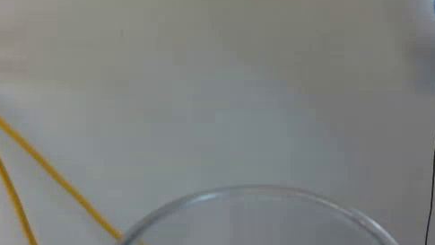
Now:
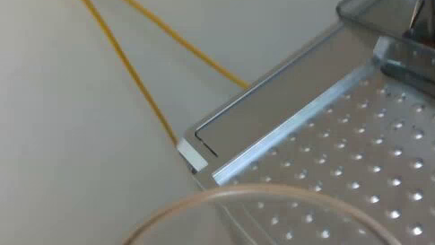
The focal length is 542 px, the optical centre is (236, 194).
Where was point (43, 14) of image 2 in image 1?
out of view
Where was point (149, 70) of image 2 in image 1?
out of view
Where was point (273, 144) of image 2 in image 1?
out of view
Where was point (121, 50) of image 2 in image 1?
[32, 222]
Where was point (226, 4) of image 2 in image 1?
[166, 191]
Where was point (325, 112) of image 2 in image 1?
out of view
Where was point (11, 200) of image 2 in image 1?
out of view
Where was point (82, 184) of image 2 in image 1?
out of view
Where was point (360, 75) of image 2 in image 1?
out of view
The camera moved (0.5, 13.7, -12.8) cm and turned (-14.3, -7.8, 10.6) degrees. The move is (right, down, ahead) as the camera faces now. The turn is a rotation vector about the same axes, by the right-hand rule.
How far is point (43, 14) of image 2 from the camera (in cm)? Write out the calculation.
Match in image 1: out of view, so can't triangulate
Estimated depth ≈ 91.8 cm
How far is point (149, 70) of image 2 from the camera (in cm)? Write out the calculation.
Match in image 1: out of view, so can't triangulate
Estimated depth ≈ 104.3 cm
